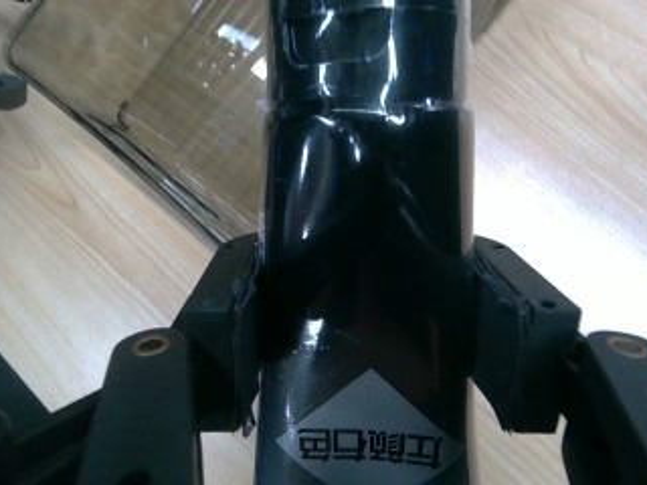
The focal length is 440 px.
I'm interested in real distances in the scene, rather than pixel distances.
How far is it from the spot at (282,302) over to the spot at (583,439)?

5.1 cm

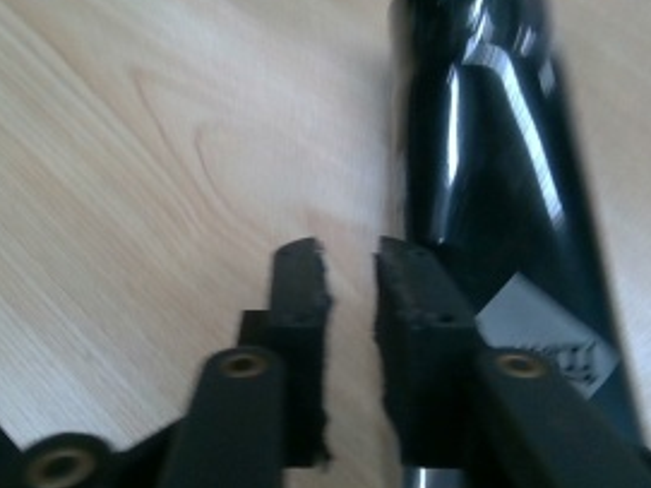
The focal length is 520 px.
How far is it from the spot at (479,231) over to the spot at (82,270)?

11.2 cm

